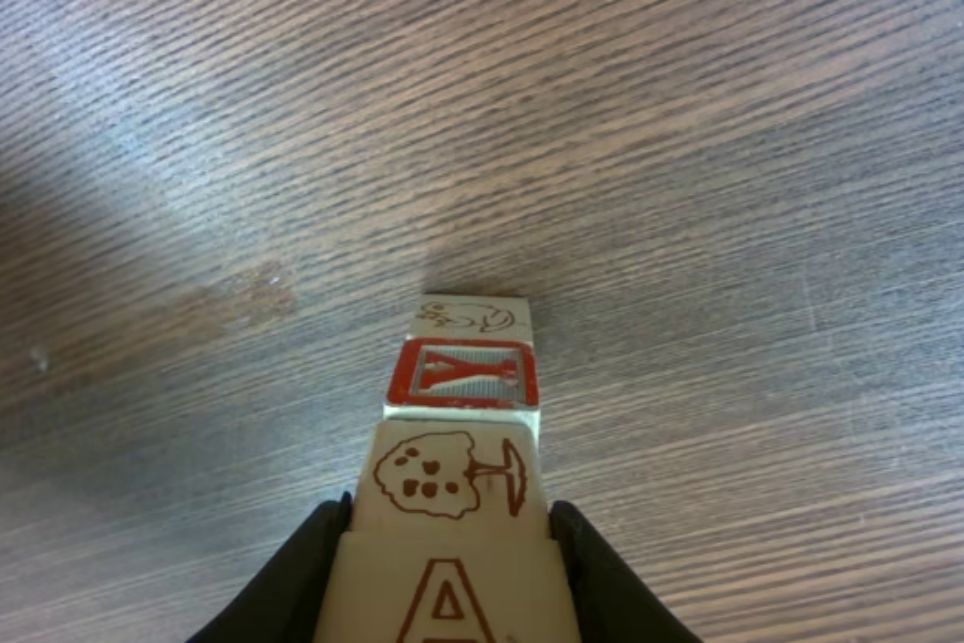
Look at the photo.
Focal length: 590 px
Q: Is the tower at (464, 373) more than 1.6 cm distant from the gripper fingertips along a straight line? (yes/no)
A: Yes
Q: In this photo, which way must the topmost cube at (446, 598) travel vertically to reach the tower at (464, 373): up or down?
A: up
Q: Does moving the tower at (464, 373) to where the topmost cube at (446, 598) is mean moving it farther from the camera or closer to the camera?
A: closer
